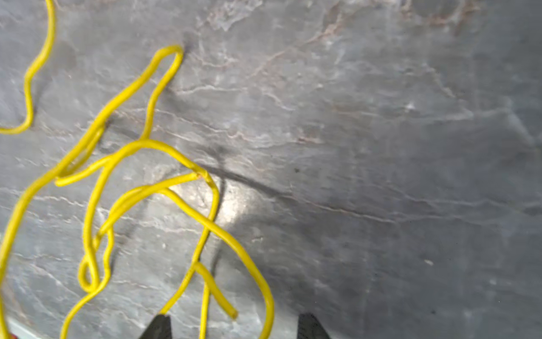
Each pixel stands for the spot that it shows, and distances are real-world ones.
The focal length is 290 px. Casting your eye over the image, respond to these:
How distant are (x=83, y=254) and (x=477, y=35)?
183 millimetres

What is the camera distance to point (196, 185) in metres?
0.118

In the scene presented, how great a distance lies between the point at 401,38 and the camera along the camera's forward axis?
9.5 centimetres

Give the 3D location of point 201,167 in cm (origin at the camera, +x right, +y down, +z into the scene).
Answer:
(-2.9, -0.1, 11.6)

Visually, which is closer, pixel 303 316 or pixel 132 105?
pixel 303 316

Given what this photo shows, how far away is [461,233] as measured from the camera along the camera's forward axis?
10.3 cm

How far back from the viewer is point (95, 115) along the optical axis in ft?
0.400

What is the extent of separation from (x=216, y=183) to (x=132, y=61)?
0.060 m

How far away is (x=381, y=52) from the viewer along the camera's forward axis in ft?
0.318

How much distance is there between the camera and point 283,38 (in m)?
0.101

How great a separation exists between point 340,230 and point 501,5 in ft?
0.257

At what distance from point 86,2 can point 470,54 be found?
0.143 m

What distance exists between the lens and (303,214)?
0.112 m

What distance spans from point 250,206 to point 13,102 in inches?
5.21

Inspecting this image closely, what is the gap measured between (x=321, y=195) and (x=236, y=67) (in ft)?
0.180

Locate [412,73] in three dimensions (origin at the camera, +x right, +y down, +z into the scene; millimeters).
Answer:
(44, -28, 97)

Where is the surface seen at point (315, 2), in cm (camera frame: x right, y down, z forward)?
(1.4, -5.2, 9.8)

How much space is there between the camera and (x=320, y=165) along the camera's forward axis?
0.107 meters

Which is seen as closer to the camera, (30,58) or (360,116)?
(360,116)

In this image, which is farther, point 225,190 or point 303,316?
point 225,190

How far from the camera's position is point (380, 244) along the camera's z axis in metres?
0.109
